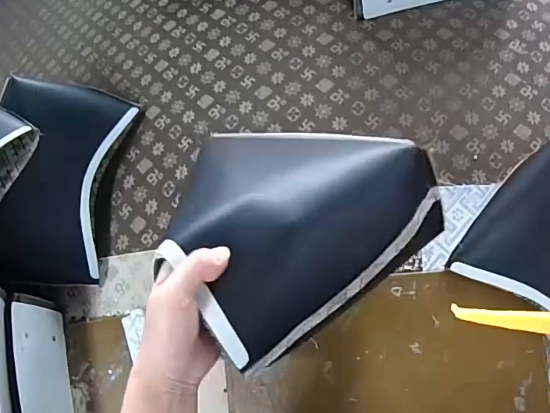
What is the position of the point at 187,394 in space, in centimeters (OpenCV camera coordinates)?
(-7.3, 13.8, 34.5)

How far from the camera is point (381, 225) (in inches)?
15.46

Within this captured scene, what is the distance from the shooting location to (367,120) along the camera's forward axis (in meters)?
0.676

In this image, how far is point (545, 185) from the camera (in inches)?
19.95

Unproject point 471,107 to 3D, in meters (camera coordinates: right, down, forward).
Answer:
(0.275, -0.152, 0.647)

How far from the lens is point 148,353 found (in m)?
0.334

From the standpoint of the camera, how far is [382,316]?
0.562m

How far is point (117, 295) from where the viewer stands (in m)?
0.676

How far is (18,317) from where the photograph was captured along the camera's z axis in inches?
23.18

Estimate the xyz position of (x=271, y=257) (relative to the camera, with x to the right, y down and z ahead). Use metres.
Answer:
(-0.002, 0.038, 0.356)

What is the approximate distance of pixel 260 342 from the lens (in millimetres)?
352

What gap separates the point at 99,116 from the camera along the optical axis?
0.742 m
